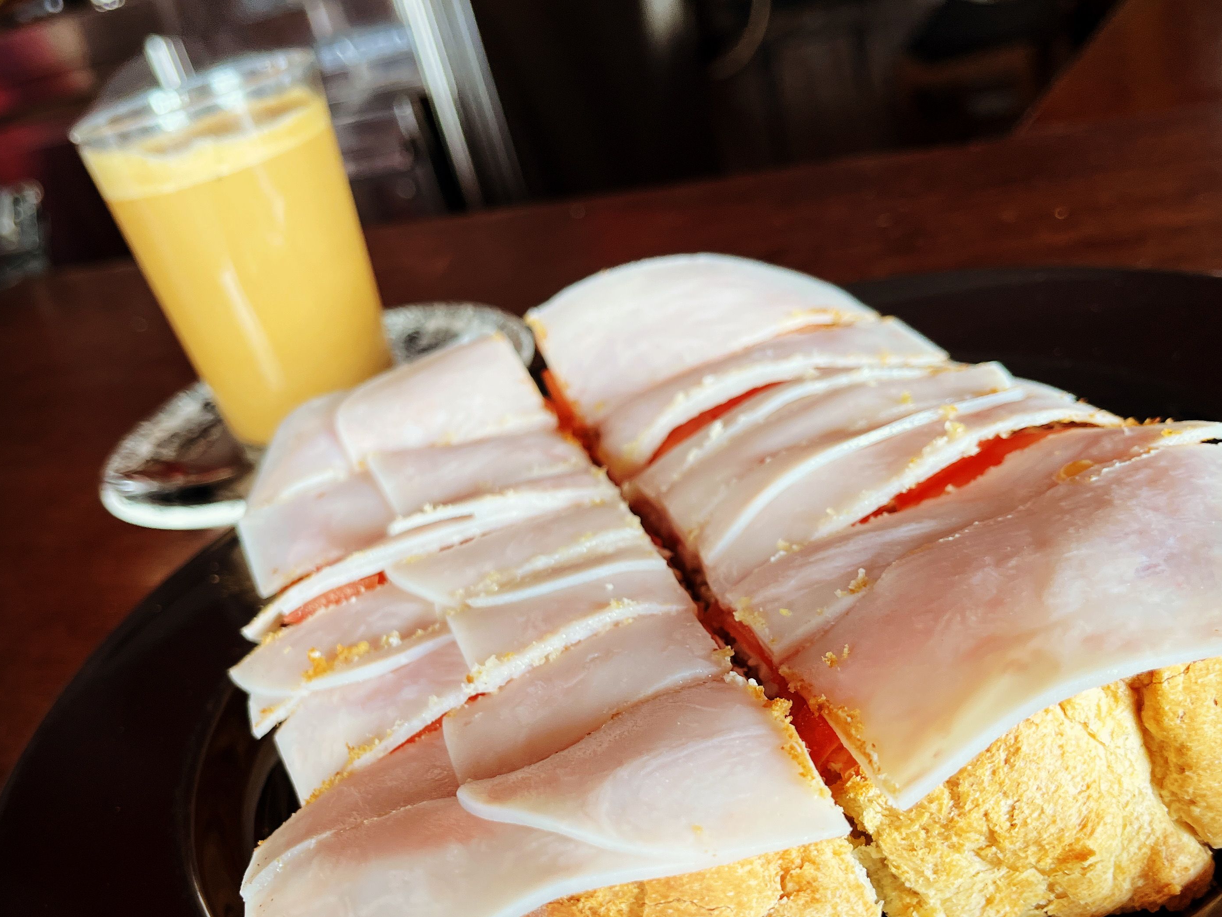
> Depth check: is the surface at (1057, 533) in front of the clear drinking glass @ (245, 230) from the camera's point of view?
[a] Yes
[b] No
[a] Yes
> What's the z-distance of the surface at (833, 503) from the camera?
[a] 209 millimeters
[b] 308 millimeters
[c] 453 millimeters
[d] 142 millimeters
[b] 308 millimeters
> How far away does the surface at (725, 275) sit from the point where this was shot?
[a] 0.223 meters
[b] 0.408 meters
[b] 0.408 meters
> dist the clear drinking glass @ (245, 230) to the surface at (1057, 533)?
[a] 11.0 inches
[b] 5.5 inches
[a] 11.0 inches
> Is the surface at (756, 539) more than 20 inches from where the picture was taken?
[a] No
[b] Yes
[a] No
